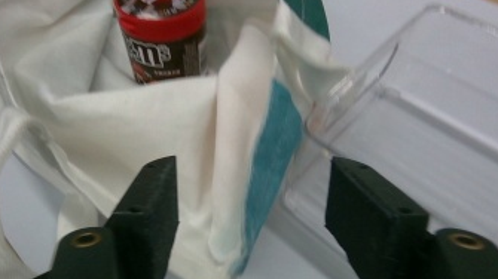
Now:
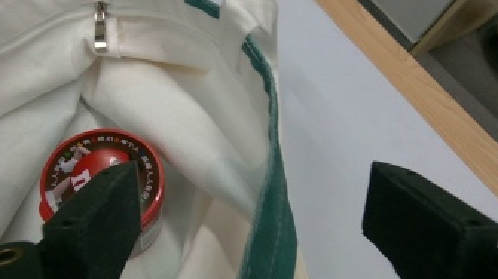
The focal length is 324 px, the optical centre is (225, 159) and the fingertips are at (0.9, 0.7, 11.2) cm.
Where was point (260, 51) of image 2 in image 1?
out of view
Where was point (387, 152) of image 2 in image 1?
out of view
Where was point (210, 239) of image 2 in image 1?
[253, 31]
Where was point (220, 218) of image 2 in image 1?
[258, 14]
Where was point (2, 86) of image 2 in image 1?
out of view
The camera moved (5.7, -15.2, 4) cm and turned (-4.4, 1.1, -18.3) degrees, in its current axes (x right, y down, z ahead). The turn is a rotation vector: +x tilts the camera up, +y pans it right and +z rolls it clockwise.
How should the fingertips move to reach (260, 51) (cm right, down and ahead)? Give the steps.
Match in image 1: out of view, so can't triangulate
Depth by eye ≈ 16.9 cm
Right of the camera = (x − centre x) × depth / focal length = (260 − 225) × 16.9 / 324 = 1.8 cm
Down from the camera = (y − centre y) × depth / focal length = (51 − 159) × 16.9 / 324 = -5.6 cm
From the fingertips = (right, down, depth) − fingertips = (1.8, -5.6, 16.9) − (0.9, 0.7, 11.2) = (0.9, -6.3, 5.7) cm
Between the fingers? no
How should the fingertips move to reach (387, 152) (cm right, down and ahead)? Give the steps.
Match in image 1: out of view, so can't triangulate
Depth by eye ≈ 31.3 cm
Right of the camera = (x − centre x) × depth / focal length = (387 − 225) × 31.3 / 324 = 15.7 cm
Down from the camera = (y − centre y) × depth / focal length = (152 − 159) × 31.3 / 324 = -0.7 cm
From the fingertips = (right, down, depth) − fingertips = (15.7, -0.7, 31.3) − (0.9, 0.7, 11.2) = (14.8, -1.4, 20.1) cm
Between the fingers? no
